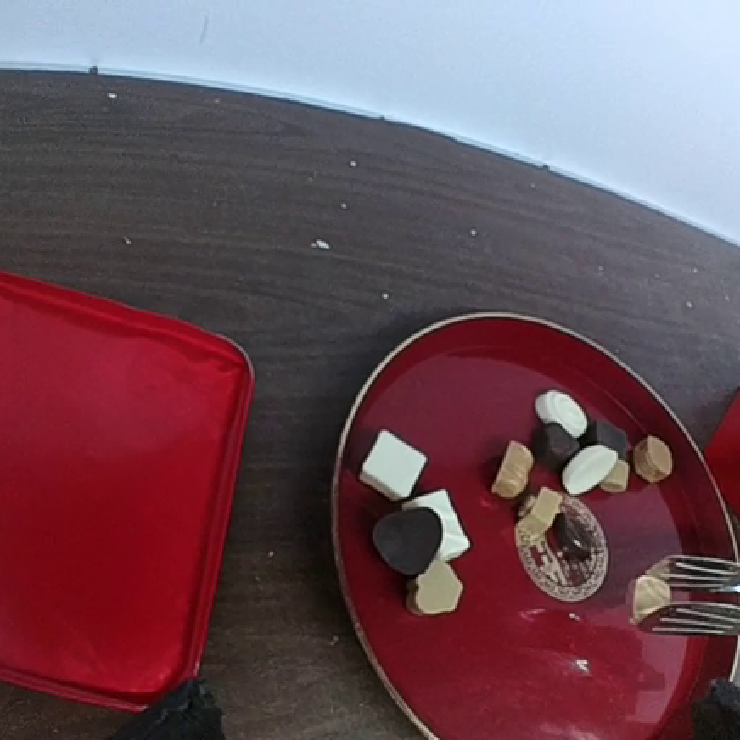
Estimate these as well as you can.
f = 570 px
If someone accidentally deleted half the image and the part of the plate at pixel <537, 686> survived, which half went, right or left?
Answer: Left.
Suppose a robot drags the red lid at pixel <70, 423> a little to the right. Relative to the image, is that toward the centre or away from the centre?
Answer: Toward the centre.
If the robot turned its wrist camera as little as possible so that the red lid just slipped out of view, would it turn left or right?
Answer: Right.
